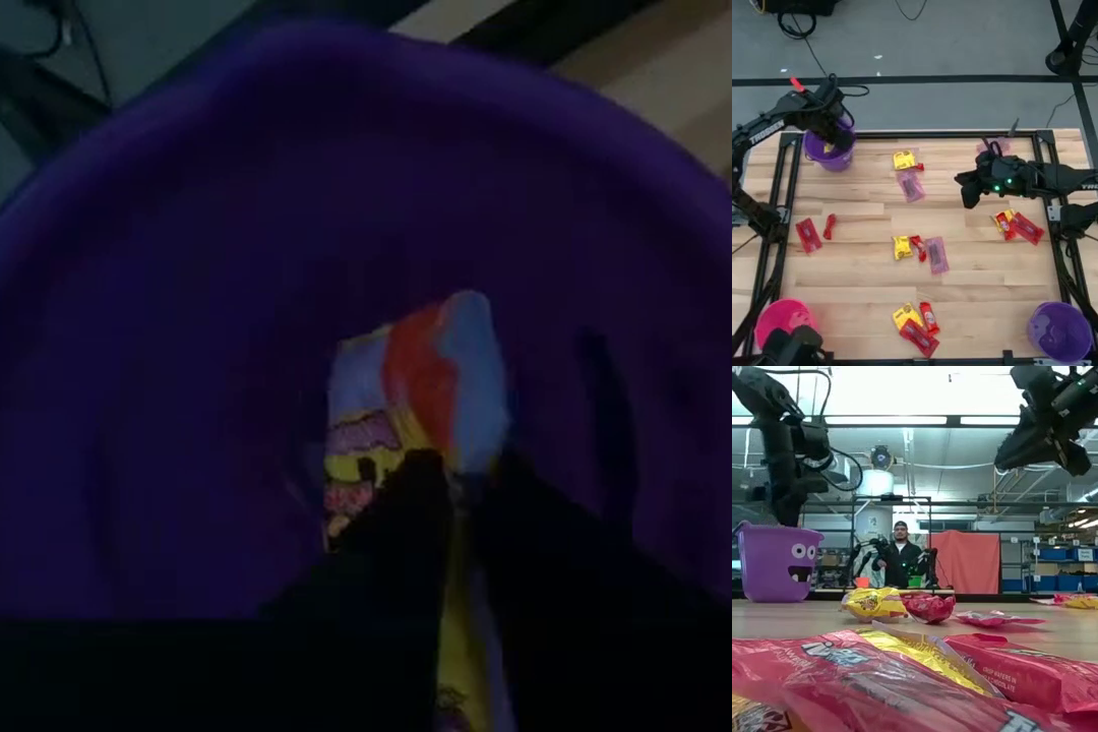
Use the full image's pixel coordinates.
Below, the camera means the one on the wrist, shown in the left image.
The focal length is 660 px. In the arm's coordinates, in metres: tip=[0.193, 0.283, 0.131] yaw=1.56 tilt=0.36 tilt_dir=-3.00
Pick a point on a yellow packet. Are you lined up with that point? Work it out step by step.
Yellow packet: at (415, 397)
Going straight down, the gripper lands at: (459, 427)
Offset right in the image: about -0.009 m
Offset up in the image: about 0.015 m
Image right, in the arm's axes = (cos(yaw), sin(yaw)) = (cos(1.56), sin(1.56)) = (0.011, 1.000)
Image up, in the arm's axes = (-sin(yaw), cos(yaw)) = (-1.000, 0.011)
Move = offset right * image right + offset up * image up = -0.009 * (0.011, 1.000) + 0.015 * (-1.000, 0.011) = (-0.015, -0.009) m
Goal = tip + move = (0.193, 0.283) + (-0.015, -0.009) = (0.178, 0.274) m
Distance to move = sqrt((-0.015)^2 + (-0.009)^2) = 0.017 m
Lined up (within 0.02 m)? 0.017 < 0.02, so yes
